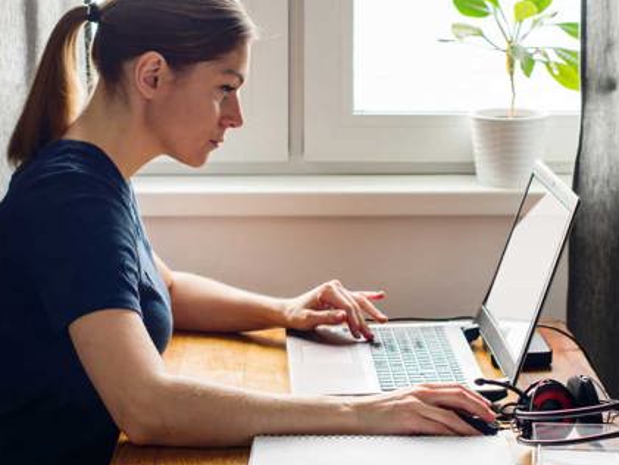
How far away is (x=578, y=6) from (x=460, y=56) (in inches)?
9.3

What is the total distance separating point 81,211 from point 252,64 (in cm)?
95

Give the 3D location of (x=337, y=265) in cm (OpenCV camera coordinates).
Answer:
(5, 6, 230)

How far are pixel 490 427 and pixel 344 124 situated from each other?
1.07 m

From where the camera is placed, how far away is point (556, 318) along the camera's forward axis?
2.33m

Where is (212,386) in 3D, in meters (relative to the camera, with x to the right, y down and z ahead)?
(-0.11, 0.17, 1.42)

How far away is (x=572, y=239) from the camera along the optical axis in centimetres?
222

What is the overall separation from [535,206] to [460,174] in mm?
600

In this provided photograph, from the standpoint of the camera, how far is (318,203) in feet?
7.39

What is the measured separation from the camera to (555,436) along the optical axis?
1.42 metres

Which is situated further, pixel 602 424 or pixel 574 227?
pixel 574 227

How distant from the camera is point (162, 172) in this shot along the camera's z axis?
95.3 inches

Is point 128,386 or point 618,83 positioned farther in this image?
point 618,83

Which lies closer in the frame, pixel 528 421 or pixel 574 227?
pixel 528 421

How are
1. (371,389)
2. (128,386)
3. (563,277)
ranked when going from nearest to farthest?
(128,386) < (371,389) < (563,277)

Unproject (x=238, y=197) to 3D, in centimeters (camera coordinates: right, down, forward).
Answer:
(-12, -6, 224)

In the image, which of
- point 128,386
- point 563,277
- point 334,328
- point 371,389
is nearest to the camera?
point 128,386

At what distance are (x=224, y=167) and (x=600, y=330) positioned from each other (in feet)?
2.55

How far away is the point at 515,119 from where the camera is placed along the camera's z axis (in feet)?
7.49

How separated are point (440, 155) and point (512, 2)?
32 cm

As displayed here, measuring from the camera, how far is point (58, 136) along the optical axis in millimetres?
1714

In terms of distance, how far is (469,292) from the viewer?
7.59 ft

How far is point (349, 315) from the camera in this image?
189 cm
